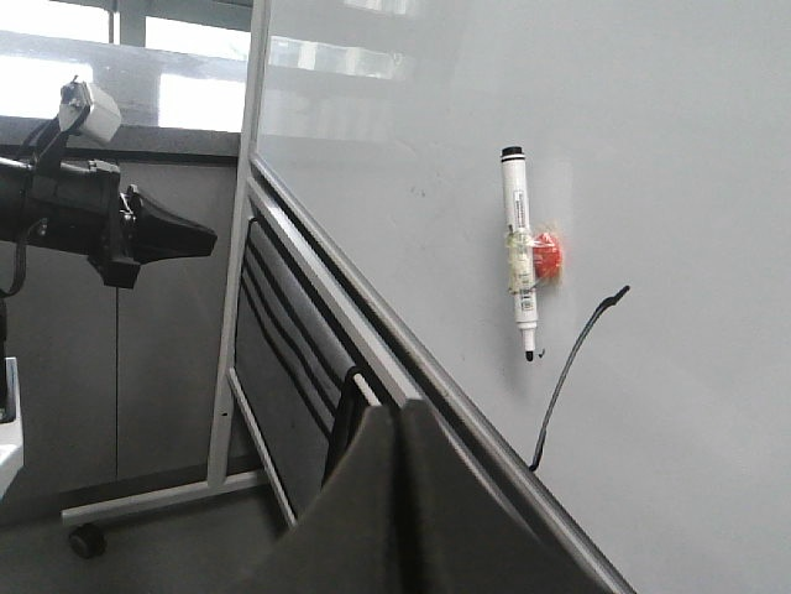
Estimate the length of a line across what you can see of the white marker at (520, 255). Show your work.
Real span ≈ 13.8 cm
Opposite edges: (512, 147), (528, 360)
Span in pixels = √((528 − 512)² + (360 − 147)²) = 214 px
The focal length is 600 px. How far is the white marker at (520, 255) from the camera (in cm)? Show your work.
Distance = focal length × real span / span in pixels = 600 × 13.8 / 214 = 38.7 cm
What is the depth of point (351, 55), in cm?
64.0
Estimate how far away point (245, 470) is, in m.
1.383
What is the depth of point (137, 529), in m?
1.290
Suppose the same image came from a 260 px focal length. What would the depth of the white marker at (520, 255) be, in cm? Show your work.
Distance = focal length × real span / span in pixels = 260 × 13.8 / 214 = 16.8 cm
